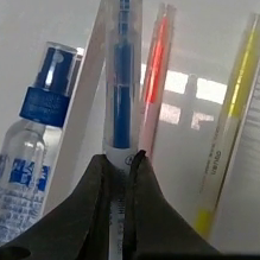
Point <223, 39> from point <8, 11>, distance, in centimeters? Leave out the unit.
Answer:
11.9
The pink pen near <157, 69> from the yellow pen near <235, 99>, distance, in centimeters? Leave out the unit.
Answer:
4.3
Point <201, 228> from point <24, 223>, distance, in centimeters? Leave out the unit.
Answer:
8.8
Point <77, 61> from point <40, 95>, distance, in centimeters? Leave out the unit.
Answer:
2.8
